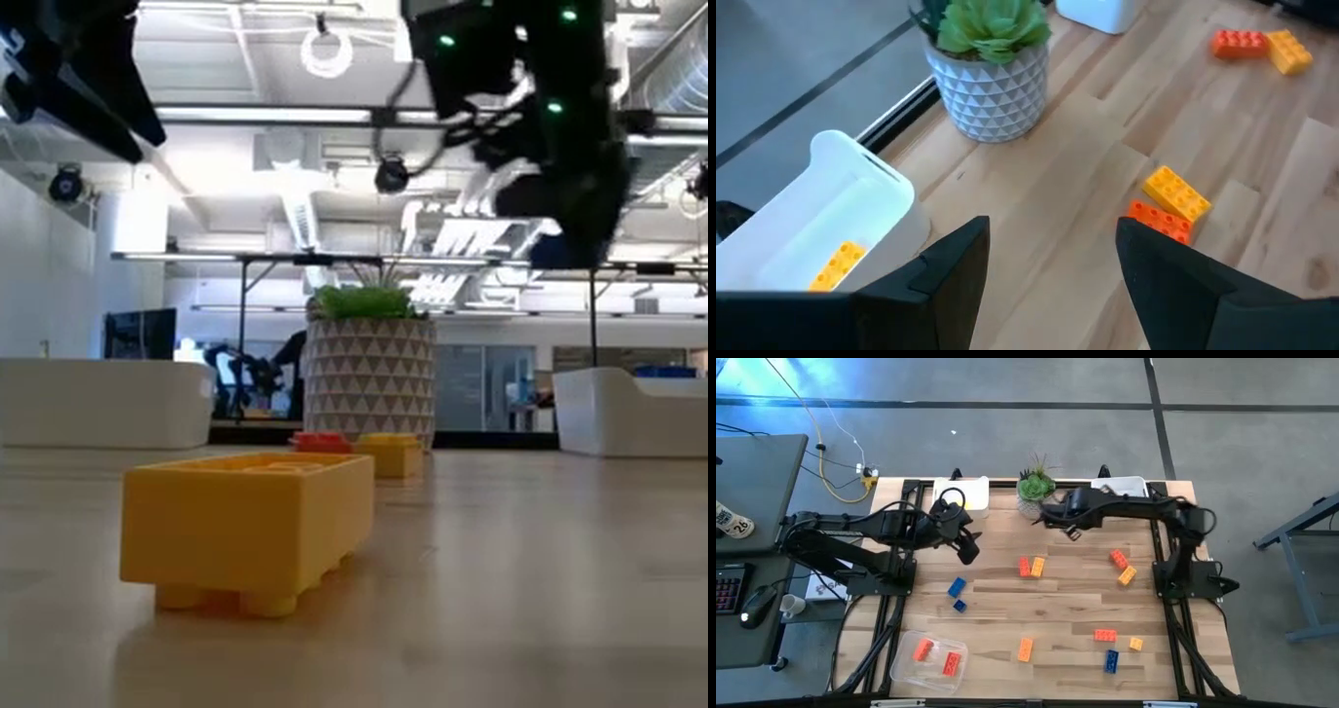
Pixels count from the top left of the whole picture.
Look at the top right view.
Tool frame: the yellow-orange block @ 838,264's up/down offset from the tool axis?
12.7cm down in the tool frame.
Say whether the arm needs to shift left or right to align with the yellow-orange block @ 838,264.
left
